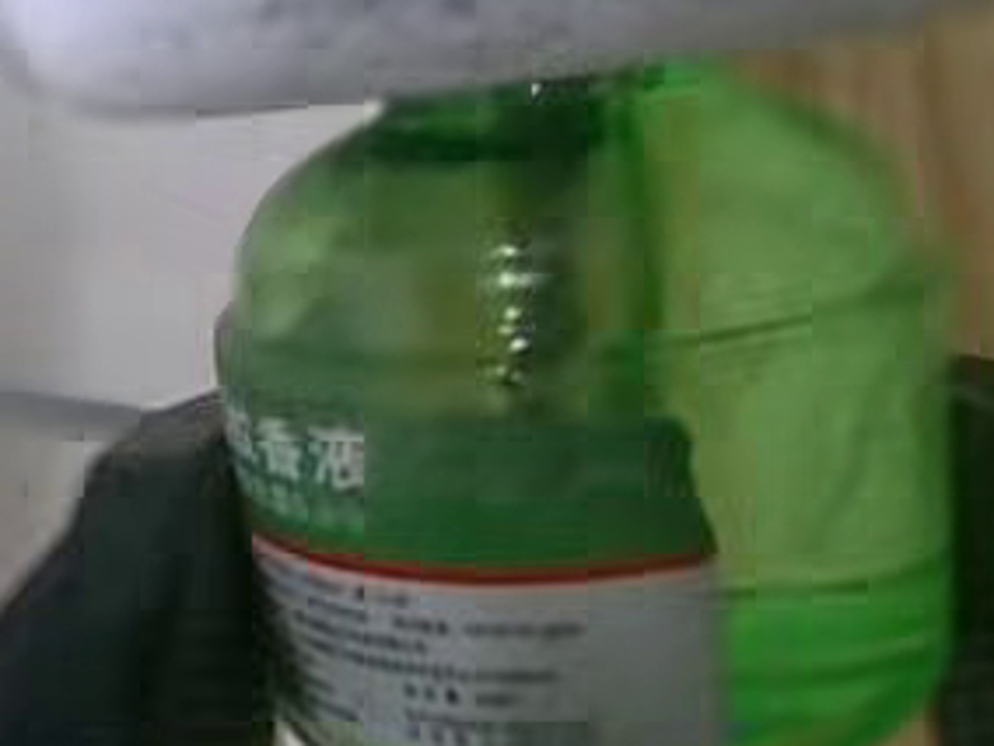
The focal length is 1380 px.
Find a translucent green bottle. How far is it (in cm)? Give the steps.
Location: (526, 425)
Endpoints: (247, 489), (943, 411)
Apparent size = √((943 - 247)² + (489 - 411)²) = 700 px
Physical size ≈ 3.8 cm
Distance = focal length · physical size / apparent size = 1380 · 3.8 / 700 = 7.5 cm
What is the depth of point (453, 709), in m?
0.073
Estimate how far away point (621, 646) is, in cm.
7.1
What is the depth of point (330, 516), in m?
0.073
